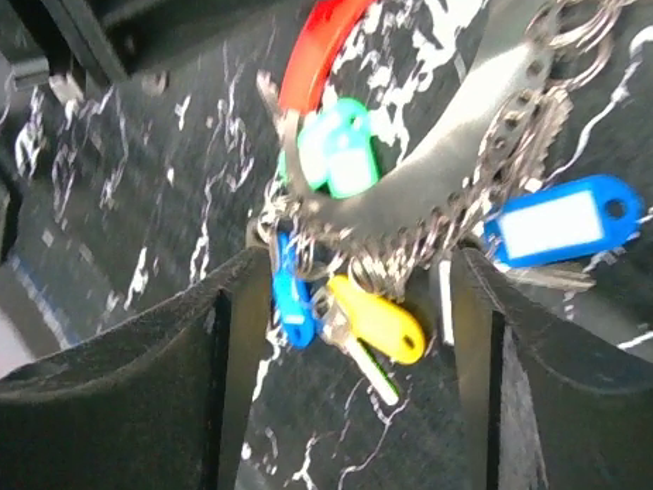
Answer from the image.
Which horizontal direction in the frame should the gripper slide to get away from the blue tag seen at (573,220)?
left
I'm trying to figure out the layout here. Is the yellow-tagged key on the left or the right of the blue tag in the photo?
left
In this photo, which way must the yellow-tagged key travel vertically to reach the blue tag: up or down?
up
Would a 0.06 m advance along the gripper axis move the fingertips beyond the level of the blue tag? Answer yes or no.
yes
